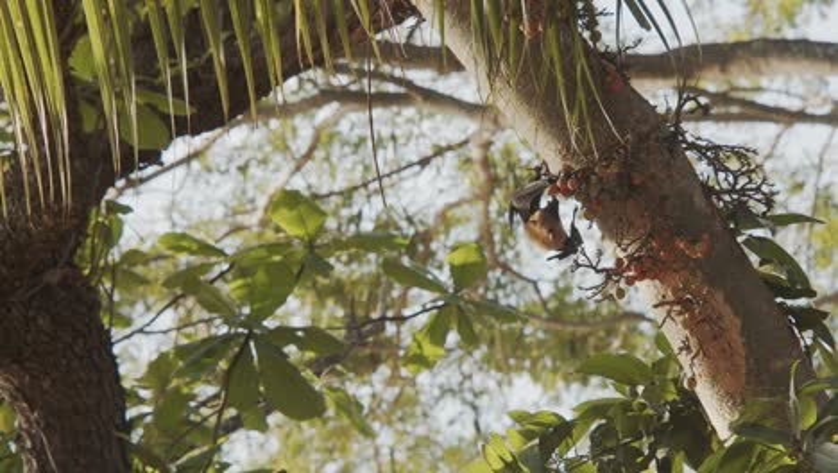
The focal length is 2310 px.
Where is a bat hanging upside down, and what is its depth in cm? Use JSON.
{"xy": [545, 219], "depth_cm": 486.0}
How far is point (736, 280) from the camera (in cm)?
457.5
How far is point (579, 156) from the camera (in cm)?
458.8
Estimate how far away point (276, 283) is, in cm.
615.4
